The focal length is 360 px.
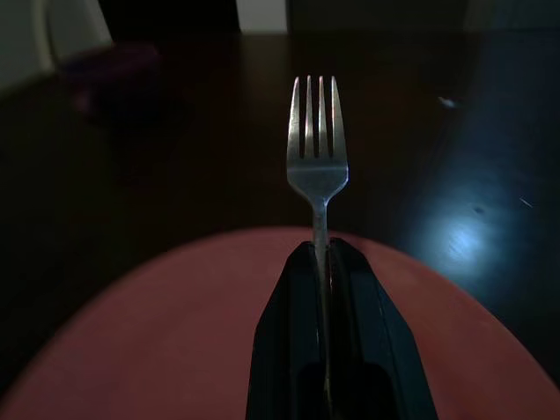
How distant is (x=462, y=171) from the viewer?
0.838 ft

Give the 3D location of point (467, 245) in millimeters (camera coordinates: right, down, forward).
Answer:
(107, 20, 204)

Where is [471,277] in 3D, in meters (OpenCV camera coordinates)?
(0.100, 0.035, 0.186)

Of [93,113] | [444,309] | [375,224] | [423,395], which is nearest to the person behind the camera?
[423,395]

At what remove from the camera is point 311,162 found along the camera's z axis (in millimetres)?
131

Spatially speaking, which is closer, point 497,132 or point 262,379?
point 262,379

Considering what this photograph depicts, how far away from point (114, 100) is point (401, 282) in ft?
0.939

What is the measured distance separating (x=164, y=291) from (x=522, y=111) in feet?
1.091

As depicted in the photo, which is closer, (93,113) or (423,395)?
(423,395)

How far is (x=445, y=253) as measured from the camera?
0.655ft

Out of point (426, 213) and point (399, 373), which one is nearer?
point (399, 373)

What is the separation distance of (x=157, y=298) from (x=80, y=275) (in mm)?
69

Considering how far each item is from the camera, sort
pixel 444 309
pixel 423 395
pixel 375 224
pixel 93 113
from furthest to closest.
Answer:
pixel 93 113 → pixel 375 224 → pixel 444 309 → pixel 423 395

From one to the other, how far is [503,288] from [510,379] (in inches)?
2.38

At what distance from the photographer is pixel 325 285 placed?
0.305 feet

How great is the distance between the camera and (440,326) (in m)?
0.152

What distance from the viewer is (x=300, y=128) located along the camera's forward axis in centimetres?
14.8

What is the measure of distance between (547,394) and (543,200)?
14.5cm

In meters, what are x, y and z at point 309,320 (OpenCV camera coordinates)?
(0.006, 0.023, 0.074)

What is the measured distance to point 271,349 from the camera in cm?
7.1

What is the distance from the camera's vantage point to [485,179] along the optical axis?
24.7 centimetres

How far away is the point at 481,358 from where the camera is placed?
5.48 inches

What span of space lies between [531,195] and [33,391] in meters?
0.287
